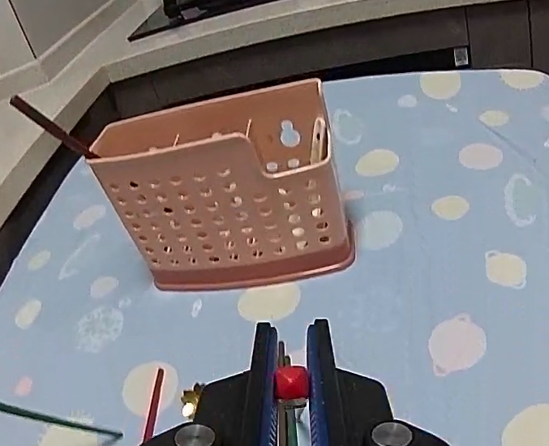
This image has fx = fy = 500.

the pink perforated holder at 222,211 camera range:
38cm
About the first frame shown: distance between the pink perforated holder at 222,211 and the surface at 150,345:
13cm
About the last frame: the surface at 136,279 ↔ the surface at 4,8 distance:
72cm
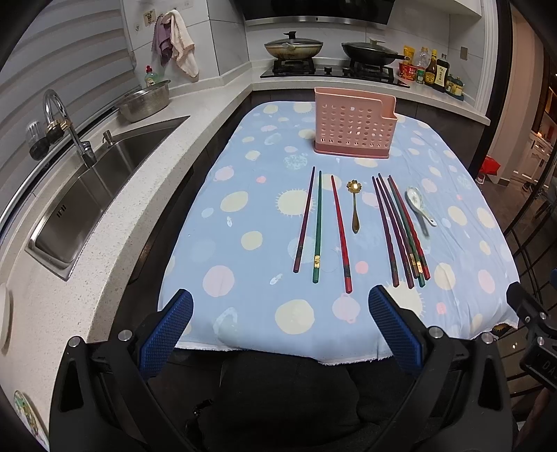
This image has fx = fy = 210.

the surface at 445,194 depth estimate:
36cm
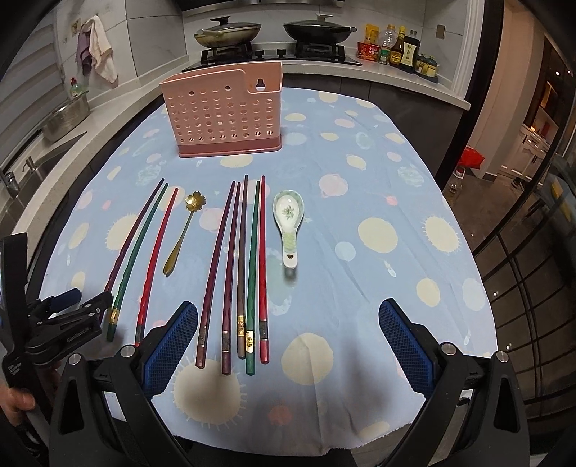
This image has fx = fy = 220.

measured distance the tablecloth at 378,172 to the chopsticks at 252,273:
25cm
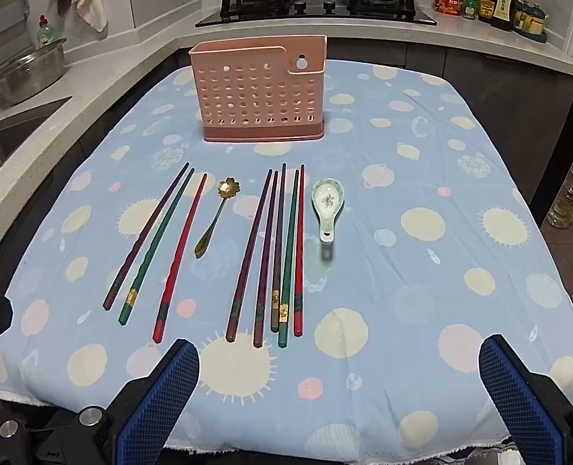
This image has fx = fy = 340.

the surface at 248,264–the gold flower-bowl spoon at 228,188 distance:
12cm
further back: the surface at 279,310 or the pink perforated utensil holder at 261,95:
The pink perforated utensil holder at 261,95
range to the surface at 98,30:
85cm
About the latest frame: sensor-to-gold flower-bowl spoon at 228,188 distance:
42cm
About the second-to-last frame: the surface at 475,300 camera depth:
20cm
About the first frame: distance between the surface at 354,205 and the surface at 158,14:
83cm
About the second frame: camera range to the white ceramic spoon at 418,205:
35cm
